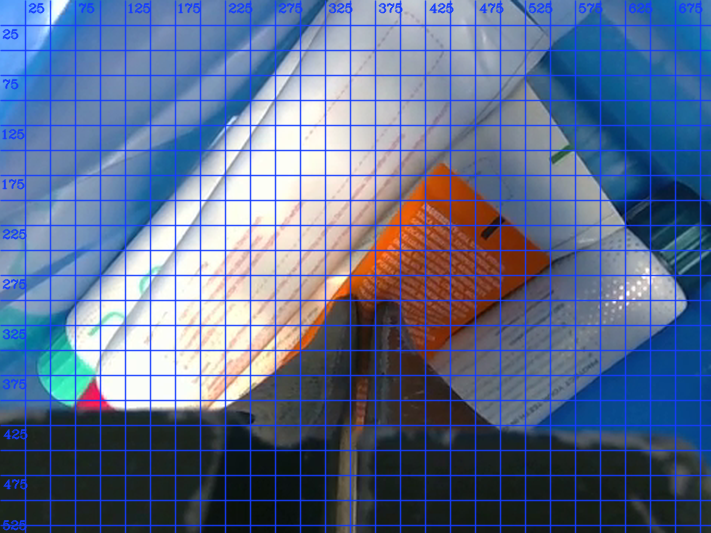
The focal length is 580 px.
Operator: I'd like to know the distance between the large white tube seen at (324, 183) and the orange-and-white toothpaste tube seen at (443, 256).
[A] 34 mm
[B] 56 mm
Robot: A
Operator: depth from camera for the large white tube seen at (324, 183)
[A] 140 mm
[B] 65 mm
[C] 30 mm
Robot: A
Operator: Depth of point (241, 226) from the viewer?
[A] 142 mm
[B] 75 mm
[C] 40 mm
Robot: A
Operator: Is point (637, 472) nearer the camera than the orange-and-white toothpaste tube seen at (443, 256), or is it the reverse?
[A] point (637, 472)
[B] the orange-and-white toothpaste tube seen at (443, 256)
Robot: A
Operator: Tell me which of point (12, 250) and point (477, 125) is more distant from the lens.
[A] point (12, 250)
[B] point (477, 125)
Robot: B
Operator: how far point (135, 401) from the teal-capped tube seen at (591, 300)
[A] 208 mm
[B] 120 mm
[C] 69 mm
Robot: B
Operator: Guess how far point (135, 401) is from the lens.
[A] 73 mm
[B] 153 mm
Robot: B
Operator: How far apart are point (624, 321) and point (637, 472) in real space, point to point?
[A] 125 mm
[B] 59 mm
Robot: A
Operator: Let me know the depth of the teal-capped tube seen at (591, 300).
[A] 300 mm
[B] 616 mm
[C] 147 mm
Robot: C
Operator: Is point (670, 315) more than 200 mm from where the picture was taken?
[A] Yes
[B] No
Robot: B
